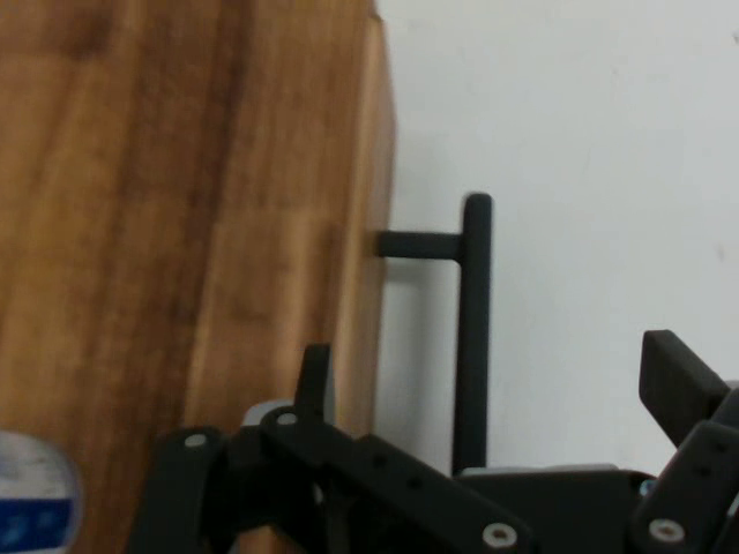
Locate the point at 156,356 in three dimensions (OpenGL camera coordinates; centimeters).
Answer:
(-7.3, -2.7, -23.9)

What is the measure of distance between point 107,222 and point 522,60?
27.3 cm

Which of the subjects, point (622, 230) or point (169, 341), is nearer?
point (169, 341)

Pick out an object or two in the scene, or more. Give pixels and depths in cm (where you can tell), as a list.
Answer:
- bare table [601, 140]: 39.9 cm
- bottle [34, 503]
- handle [475, 335]: 31.1 cm

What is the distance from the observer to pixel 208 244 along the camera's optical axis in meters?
0.25

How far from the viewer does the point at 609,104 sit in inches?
15.98

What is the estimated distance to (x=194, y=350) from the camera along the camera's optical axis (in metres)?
0.24

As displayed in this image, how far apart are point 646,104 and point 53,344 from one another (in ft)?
1.10

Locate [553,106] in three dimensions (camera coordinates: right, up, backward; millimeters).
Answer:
(107, 99, -410)

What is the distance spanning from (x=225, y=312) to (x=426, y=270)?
0.546 feet

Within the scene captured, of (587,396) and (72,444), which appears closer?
(72,444)

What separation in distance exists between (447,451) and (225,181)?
0.18 meters

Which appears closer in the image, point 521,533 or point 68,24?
point 521,533

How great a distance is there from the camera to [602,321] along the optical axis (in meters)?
0.36

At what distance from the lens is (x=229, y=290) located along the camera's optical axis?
244mm

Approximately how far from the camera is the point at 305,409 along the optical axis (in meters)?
0.14

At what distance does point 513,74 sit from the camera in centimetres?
42.0

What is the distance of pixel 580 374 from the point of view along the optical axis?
1.169 feet
